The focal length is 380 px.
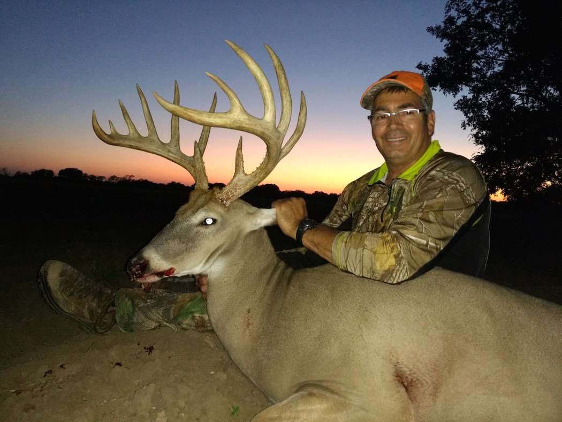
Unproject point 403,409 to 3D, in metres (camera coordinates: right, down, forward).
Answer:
(0.81, 1.31, 2.48)

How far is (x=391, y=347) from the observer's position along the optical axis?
2549 mm

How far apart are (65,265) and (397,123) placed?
4045mm

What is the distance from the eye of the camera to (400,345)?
2.54m

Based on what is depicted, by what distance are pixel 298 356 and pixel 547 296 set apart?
6.50m

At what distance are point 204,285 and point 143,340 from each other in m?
0.95

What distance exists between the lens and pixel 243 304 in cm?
335

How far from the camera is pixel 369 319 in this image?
267cm

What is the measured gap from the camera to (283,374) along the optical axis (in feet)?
9.32

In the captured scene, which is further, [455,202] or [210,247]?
[210,247]

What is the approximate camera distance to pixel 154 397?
123 inches

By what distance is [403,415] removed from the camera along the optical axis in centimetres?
247

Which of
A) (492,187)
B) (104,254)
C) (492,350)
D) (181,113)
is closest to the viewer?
(492,350)

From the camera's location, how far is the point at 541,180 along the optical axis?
11.8 meters

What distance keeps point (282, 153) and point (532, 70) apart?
1182 cm

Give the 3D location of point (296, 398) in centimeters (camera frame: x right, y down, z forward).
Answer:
(10, 127, 254)

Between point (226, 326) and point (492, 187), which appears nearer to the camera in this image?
point (226, 326)

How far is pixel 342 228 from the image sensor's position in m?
4.11

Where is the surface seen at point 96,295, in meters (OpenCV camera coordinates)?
(-2.13, 0.98, 4.34)

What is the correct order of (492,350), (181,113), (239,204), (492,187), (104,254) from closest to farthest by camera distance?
(492,350), (181,113), (239,204), (104,254), (492,187)

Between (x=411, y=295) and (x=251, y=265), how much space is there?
1.48 metres

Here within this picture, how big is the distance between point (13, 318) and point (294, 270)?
3878mm

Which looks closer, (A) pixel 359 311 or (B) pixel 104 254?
(A) pixel 359 311
